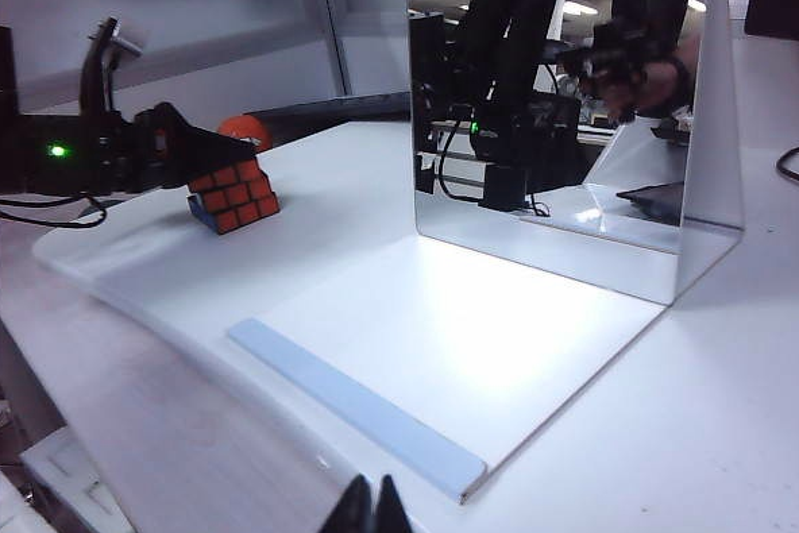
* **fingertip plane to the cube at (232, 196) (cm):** 38.4
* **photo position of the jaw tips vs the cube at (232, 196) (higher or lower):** lower
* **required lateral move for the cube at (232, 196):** left
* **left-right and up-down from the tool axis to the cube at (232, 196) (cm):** 16.2 to the left and 14.9 down
